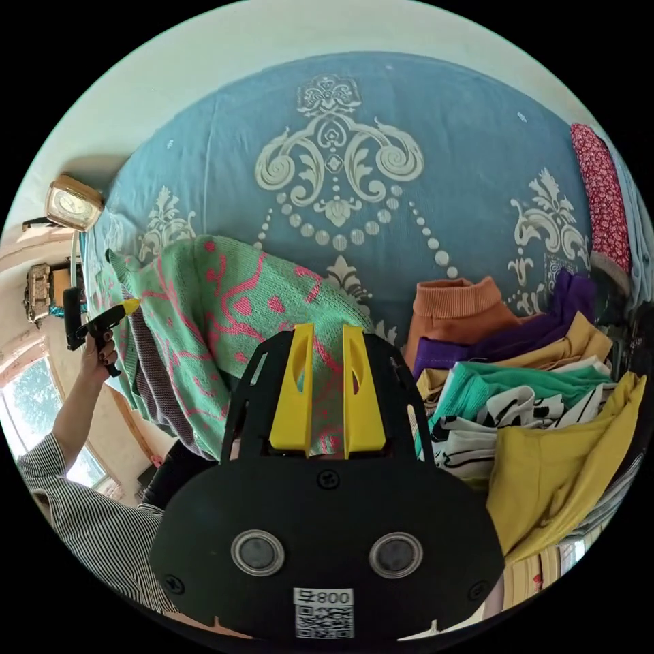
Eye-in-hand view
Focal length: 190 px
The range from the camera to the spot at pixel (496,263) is 19.2 cm.
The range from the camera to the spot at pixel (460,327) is 16.8 cm.
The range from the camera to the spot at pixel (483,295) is 15.5 cm.
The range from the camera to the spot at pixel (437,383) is 17.3 cm.
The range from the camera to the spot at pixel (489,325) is 15.9 cm.
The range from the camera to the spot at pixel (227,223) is 25.3 cm.
